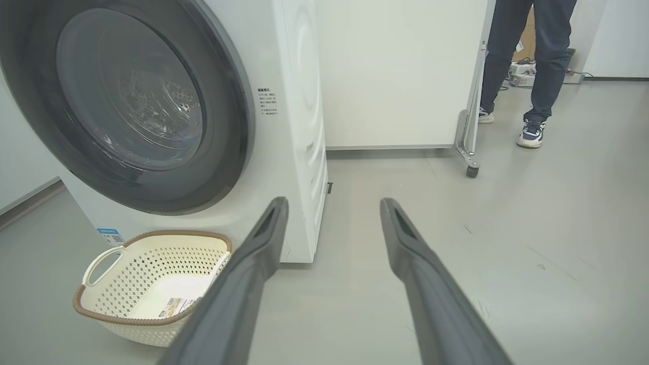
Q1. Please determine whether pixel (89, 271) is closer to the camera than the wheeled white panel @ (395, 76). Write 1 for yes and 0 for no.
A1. 1

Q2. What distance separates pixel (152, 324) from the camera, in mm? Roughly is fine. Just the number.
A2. 391

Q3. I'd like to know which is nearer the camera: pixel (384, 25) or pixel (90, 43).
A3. pixel (90, 43)

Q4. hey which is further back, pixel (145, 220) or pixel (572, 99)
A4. pixel (572, 99)

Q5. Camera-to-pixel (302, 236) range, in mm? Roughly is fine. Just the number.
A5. 555

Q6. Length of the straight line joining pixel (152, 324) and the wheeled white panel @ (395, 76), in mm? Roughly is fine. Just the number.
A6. 954

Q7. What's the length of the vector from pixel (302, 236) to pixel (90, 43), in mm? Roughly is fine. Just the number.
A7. 518

